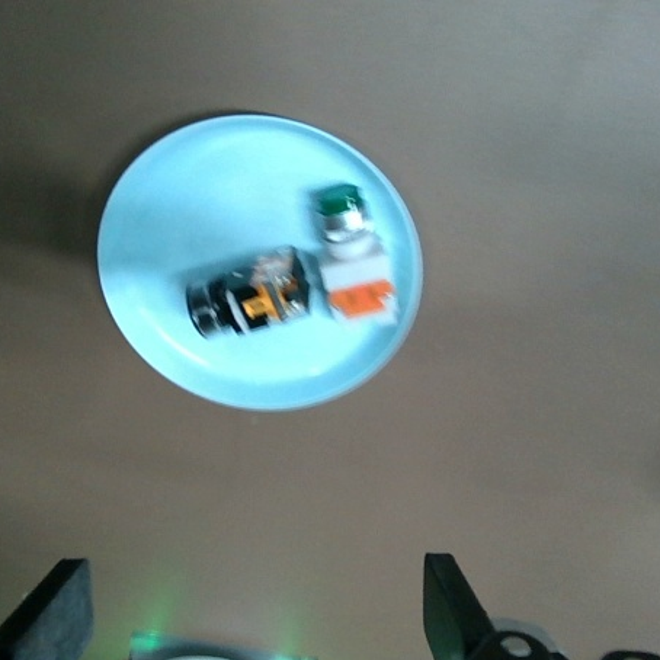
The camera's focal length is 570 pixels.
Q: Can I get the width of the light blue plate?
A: approximately 0.183m
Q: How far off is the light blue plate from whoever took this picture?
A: approximately 0.310m
